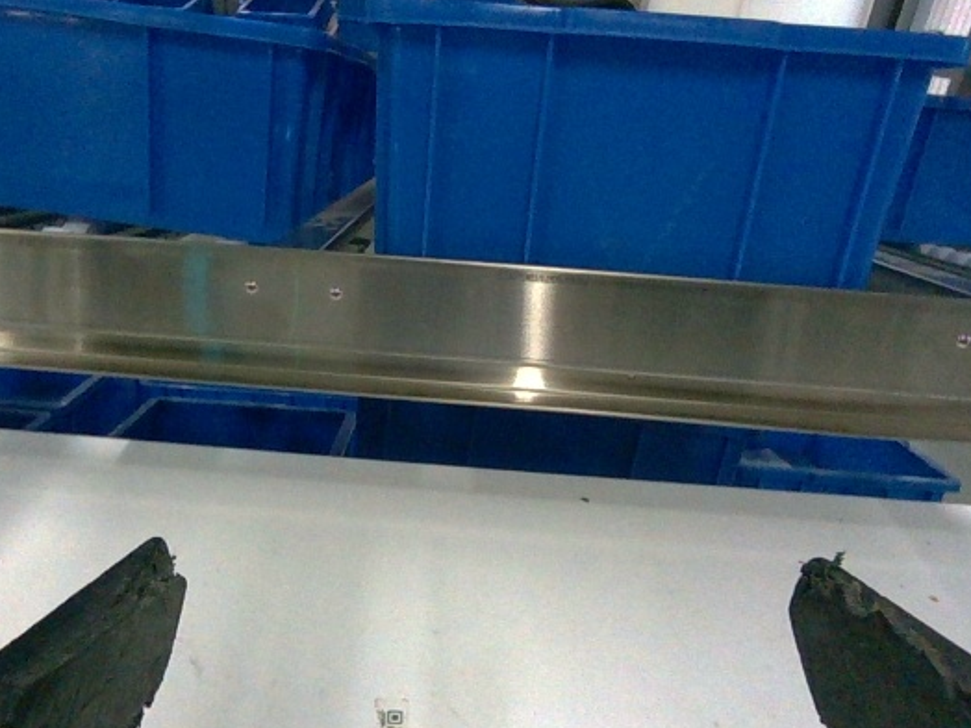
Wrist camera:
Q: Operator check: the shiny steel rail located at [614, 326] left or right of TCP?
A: Right.
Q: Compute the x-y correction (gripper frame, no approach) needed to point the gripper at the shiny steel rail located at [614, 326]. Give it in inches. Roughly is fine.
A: 4 inches right, then 5 inches down.
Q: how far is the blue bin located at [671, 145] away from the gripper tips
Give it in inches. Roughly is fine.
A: Around 17 inches.
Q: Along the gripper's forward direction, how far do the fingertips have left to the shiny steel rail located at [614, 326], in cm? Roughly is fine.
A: Around 33 centimeters.
